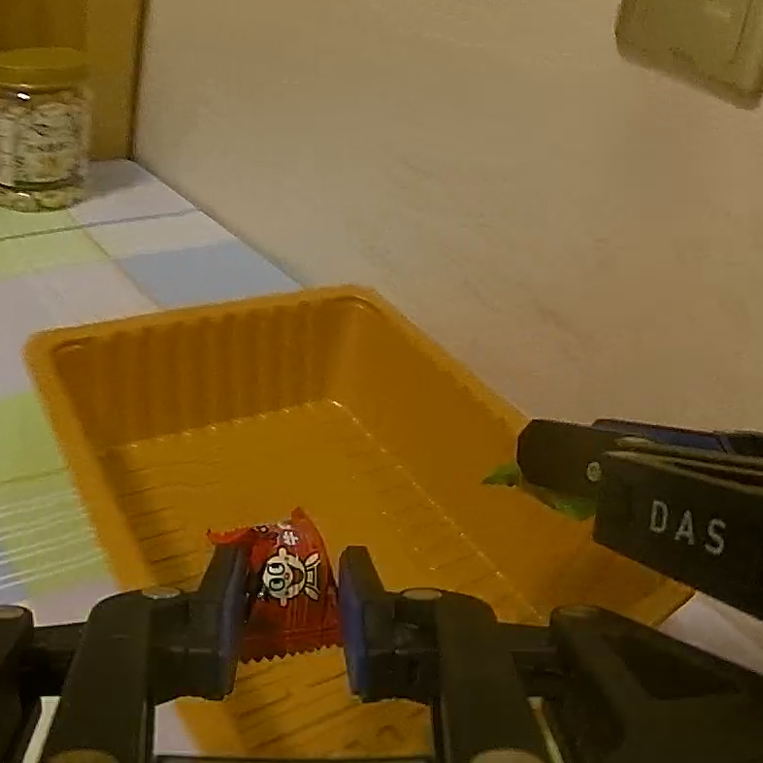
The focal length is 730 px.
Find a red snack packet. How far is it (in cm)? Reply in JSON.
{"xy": [295, 613], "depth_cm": 14.5}
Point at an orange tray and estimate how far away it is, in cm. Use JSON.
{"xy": [242, 413], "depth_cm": 42.3}
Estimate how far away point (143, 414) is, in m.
0.39
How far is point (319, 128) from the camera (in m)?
0.52
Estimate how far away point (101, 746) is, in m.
0.06
